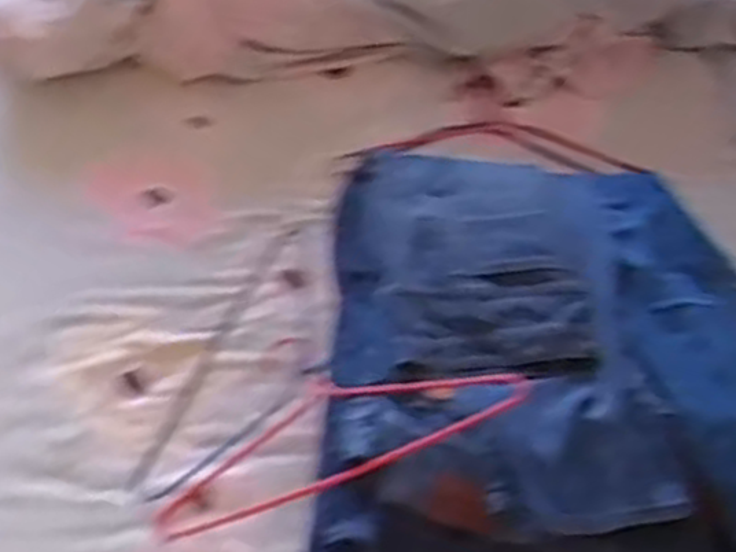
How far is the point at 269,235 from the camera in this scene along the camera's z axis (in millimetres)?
1265

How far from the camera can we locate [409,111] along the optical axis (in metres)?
1.431

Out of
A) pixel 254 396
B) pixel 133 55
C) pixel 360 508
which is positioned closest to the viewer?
pixel 360 508

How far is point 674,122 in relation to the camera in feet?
4.724

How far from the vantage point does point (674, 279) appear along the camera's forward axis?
1230 millimetres

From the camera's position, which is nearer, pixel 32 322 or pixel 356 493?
pixel 356 493

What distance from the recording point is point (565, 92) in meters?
1.438

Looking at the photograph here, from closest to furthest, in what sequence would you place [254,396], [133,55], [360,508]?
[360,508] → [254,396] → [133,55]

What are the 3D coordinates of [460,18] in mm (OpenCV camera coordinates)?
(129, -357, 1436)

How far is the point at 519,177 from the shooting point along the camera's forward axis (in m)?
1.311

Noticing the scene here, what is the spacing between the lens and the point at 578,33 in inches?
56.85

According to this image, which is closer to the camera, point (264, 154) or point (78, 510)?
point (78, 510)

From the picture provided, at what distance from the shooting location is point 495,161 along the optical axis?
1.333 metres

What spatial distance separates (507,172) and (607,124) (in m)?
0.198

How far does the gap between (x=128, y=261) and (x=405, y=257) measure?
32.9 cm

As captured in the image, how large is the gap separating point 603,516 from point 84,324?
0.597 meters

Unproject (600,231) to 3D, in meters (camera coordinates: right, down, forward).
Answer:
(0.277, -0.053, 1.246)

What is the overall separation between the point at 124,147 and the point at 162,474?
0.485m

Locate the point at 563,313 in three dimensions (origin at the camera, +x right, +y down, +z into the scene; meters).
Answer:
(0.214, 0.041, 1.152)

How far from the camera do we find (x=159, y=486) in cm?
108.1

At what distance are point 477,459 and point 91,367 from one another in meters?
0.429

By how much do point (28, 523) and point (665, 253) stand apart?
772 millimetres

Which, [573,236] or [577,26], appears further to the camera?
[577,26]
